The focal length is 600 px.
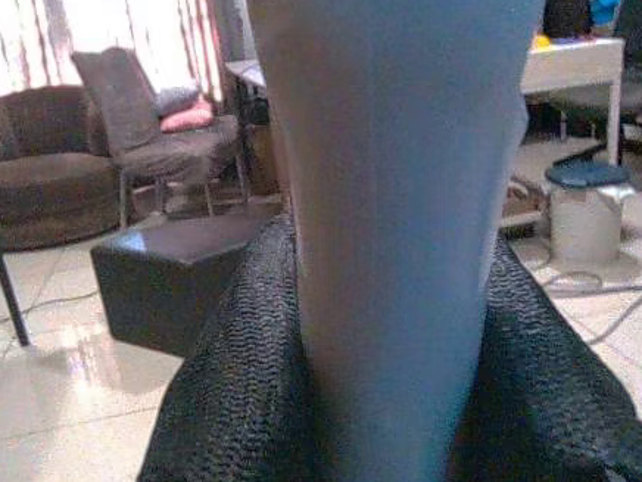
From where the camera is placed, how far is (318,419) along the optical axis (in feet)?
0.220

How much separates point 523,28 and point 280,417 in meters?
0.044

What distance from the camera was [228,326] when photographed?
0.214ft

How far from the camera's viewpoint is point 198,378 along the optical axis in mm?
61

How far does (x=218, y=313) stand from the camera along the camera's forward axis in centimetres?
7.1

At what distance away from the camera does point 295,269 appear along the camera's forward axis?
0.066m

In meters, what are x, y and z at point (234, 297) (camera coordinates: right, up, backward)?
(-0.010, -0.007, -0.070)

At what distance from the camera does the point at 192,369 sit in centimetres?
6.4

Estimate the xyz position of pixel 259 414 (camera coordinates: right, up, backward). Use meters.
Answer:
(-0.006, -0.016, -0.057)

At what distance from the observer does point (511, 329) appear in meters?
0.066

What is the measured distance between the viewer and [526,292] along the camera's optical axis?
70mm

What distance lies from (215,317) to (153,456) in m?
0.017

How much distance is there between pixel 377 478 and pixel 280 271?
0.082ft

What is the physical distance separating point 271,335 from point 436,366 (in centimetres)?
1.7

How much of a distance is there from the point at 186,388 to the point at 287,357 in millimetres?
11

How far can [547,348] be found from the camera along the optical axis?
6.4 cm

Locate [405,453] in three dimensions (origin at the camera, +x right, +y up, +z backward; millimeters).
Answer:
(9, -23, -65)
